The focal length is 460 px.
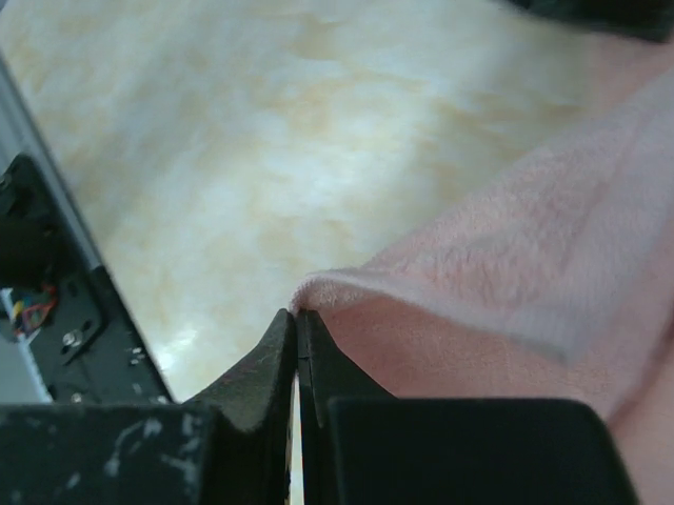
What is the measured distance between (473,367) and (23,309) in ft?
1.246

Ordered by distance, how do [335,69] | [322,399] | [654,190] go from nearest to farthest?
1. [322,399]
2. [654,190]
3. [335,69]

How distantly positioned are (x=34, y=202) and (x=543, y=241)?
0.411 m

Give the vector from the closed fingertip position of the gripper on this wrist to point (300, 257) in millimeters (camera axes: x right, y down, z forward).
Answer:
(-11, -18, 139)

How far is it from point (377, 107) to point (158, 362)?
241mm

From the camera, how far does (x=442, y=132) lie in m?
0.252

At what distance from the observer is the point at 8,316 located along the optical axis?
406 millimetres

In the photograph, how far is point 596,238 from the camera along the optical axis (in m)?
0.207

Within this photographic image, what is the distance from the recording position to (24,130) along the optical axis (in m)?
0.424

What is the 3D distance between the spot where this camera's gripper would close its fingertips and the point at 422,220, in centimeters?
12.8

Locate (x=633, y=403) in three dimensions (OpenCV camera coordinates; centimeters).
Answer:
(12.9, 6.6, 20.3)

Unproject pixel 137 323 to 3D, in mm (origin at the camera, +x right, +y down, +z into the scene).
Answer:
(-157, 56, 348)

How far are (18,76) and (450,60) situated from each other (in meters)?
0.426

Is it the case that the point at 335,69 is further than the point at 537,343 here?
Yes

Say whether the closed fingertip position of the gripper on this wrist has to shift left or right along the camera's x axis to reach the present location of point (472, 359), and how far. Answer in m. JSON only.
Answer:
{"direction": "right", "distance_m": 0.078}

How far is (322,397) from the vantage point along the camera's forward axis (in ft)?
0.256

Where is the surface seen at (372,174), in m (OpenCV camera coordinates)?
(0.020, -0.046, 0.269)

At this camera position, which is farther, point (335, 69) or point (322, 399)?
point (335, 69)

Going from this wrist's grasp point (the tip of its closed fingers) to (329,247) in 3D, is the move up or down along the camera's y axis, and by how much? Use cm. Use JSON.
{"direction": "up", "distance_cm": 2.4}

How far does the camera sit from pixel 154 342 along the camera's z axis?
1.113 feet

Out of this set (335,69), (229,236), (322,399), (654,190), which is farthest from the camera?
(229,236)

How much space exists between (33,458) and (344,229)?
0.815 ft

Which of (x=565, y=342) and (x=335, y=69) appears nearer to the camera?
(x=565, y=342)

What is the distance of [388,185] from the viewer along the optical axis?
264 mm

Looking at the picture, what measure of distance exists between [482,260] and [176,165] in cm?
23.3

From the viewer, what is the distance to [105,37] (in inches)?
14.90

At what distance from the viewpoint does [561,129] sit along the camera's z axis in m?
0.228
